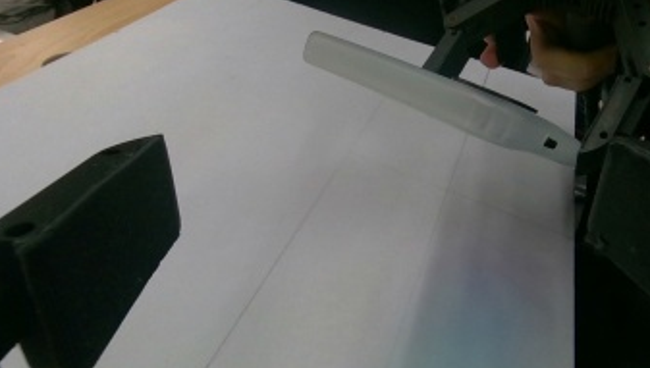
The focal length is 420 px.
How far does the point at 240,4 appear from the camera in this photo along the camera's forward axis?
0.550 meters

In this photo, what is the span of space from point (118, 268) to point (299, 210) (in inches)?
9.69

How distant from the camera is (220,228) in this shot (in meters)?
0.300

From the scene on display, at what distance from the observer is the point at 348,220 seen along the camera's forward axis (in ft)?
1.035

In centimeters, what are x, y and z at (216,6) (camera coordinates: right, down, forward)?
(-13.6, -22.6, 54.0)

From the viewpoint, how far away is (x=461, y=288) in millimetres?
283

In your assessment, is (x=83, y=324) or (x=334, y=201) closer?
(x=83, y=324)

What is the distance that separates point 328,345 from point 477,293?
110mm

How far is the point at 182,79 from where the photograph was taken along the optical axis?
0.421m

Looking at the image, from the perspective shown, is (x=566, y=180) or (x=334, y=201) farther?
(x=566, y=180)

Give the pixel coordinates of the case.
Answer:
(440,99)

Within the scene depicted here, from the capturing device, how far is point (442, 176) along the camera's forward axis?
0.361 meters

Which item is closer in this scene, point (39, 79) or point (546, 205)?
point (546, 205)

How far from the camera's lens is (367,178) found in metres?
0.350

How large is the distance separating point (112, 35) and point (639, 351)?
1.811ft

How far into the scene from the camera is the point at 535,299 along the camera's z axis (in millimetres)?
281

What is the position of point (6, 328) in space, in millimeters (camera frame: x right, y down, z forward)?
(-41, 19, 57)

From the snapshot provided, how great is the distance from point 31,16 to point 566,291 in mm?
2054
